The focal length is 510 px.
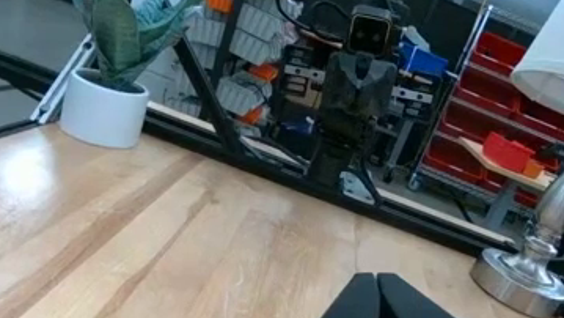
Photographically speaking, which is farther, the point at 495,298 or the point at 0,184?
the point at 495,298

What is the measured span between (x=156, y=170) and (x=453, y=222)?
47.1cm

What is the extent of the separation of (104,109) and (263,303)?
0.341m

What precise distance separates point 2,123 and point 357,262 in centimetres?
46.1

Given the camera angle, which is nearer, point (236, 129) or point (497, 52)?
point (236, 129)

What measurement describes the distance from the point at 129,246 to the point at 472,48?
4.082 metres

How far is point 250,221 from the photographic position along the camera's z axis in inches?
23.41

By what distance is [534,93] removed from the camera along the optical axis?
0.647 m

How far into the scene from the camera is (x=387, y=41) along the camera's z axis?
0.596m

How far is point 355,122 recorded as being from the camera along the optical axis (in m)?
0.718

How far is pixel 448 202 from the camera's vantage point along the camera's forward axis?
14.242 ft

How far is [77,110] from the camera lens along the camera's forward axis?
0.651 meters

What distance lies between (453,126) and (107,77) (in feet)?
12.535

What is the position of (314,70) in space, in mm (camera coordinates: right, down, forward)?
(39, -100, 594)

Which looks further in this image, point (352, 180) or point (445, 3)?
point (445, 3)

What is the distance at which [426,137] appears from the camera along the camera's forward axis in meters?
4.157

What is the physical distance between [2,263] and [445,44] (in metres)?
4.414

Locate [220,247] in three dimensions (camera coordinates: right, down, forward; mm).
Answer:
(-60, 89, 507)

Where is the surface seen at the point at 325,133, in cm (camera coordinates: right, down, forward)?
(6.5, -3.6, 74.6)

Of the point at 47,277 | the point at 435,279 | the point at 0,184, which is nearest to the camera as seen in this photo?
the point at 47,277

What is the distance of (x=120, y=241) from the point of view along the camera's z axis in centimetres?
45.9

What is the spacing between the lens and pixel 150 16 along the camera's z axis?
0.649 m

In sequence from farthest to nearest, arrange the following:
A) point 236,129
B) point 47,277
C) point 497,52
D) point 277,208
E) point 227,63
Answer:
point 497,52 → point 227,63 → point 236,129 → point 277,208 → point 47,277
